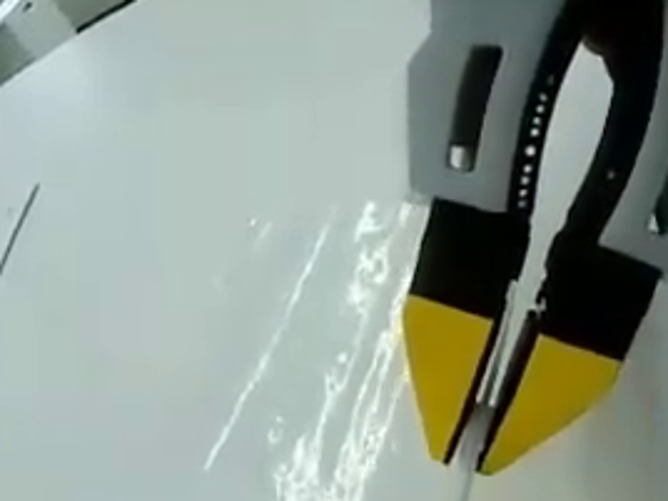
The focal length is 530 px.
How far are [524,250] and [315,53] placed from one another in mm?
359

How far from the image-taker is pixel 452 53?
111 mm

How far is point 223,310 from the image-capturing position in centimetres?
31.2

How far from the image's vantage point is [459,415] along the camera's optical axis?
14.4cm

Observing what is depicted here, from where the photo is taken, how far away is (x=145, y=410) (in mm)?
298

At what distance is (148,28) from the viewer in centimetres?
68.0

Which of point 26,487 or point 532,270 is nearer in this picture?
point 532,270

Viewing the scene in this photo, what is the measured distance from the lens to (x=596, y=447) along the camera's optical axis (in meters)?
0.184

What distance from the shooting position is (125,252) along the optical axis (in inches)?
15.35

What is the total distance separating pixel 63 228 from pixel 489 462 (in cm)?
45.1

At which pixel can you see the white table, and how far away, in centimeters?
(66,427), 32.3 centimeters

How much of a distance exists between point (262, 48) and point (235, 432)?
0.359 meters

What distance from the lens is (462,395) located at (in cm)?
14.1

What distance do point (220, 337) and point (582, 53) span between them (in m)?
0.293

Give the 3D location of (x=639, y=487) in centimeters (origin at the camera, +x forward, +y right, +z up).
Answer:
(16.7, 11.6, -9.4)

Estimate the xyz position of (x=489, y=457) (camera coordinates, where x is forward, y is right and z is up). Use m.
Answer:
(0.144, 0.044, -0.061)

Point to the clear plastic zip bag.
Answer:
[317, 392]

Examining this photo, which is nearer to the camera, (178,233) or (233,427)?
(233,427)

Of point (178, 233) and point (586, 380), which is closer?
point (586, 380)
